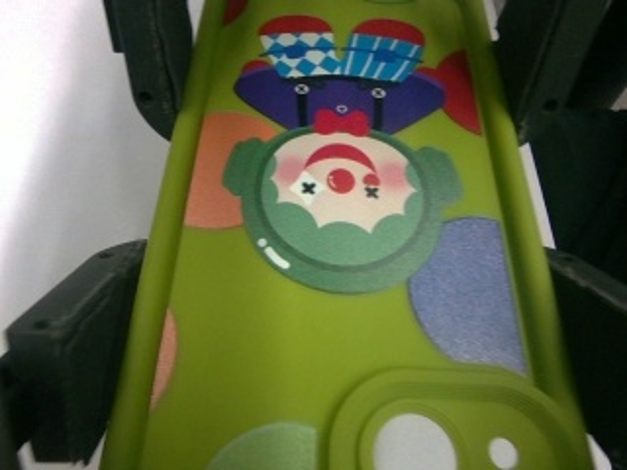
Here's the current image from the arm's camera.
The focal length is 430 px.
Q: Distance of the case @ (336,294) from the lens? Give it in inches. Return JSON.
A: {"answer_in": 2.8}
Q: Distance of the surface at (69,224) from the lens? Give it in inches. Return JSON.
A: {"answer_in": 6.5}
Q: Distance of the surface at (157,87) from the lens? Give it in inches. Return JSON.
A: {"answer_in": 3.4}
Q: Distance of the surface at (283,359) from the lens? Give it in inches. Return JSON.
A: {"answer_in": 2.6}
Q: Distance of the surface at (183,249) from the lens? Give it in inches. Return JSON.
A: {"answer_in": 2.9}
